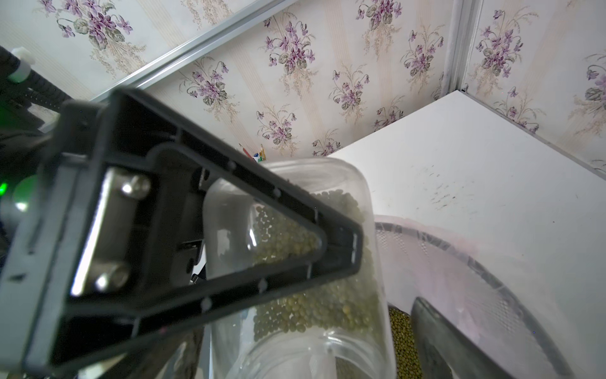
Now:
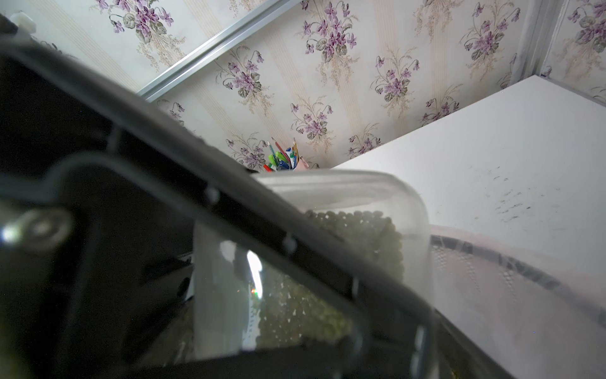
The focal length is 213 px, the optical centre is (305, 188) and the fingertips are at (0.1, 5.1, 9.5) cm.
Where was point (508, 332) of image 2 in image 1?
[428, 285]
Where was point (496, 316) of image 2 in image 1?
[421, 275]
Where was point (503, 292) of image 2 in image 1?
[422, 257]
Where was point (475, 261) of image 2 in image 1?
[404, 238]
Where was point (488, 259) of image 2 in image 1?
[411, 235]
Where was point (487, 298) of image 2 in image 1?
[414, 264]
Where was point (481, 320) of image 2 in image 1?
[413, 282]
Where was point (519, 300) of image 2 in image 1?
[430, 261]
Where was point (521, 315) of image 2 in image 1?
[433, 271]
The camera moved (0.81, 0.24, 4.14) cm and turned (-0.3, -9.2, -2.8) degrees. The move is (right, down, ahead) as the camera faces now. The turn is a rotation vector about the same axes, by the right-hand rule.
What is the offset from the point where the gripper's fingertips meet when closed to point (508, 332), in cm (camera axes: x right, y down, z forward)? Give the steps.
In image 1: (428, 285)
Lens distortion: small
Without the rotation = (428, 285) rotated by (0.3, 9.2, 2.8) degrees = (473, 302)
Shift in x = 473 - 508 = -35 px
Pixels from centre = 473 - 305 = 168 px
Depth = (focal length × move right - pixels from centre × move ahead) / shift = (213 × 0.81 - 168 × 4.14) / (-35) = (172.53 - 695.52) / (-35) = -522.99 / (-35) = 14.9 cm
Right of the camera ≈ 14.3 cm
Down from the camera ≈ 9.5 cm
Offset = (right, down, depth) - fingertips = (14.3, 9.5, 14.9) - (0.1, 5.1, 9.5) = (14.2, 4.4, 5.4) cm
Between the fingers? no
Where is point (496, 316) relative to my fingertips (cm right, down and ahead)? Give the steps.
In image 1: (421, 275)
Lens distortion: small
Without the rotation = (421, 275) rotated by (0.3, 9.2, 2.8) degrees = (465, 290)
Shift in x = 465 - 496 = -31 px
Pixels from centre = 465 - 305 = 160 px
Depth = (focal length × move right - pixels from centre × move ahead) / shift = (213 × 0.81 - 160 × 4.14) / (-31) = (172.53 - 662.4) / (-31) = -489.87 / (-31) = 15.8 cm
Right of the camera ≈ 14.3 cm
Down from the camera ≈ 8.9 cm
Offset = (right, down, depth) - fingertips = (14.3, 8.9, 15.8) - (0.1, 5.1, 9.5) = (14.2, 3.8, 6.3) cm
Between the fingers? no
